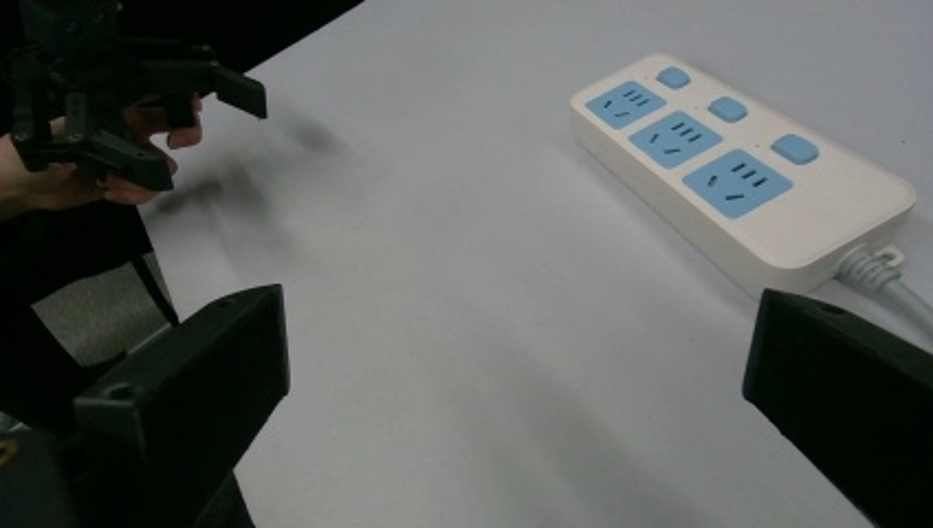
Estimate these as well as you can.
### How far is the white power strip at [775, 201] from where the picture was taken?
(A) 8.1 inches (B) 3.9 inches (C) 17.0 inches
A

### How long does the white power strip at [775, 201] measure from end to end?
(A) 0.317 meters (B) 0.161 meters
B

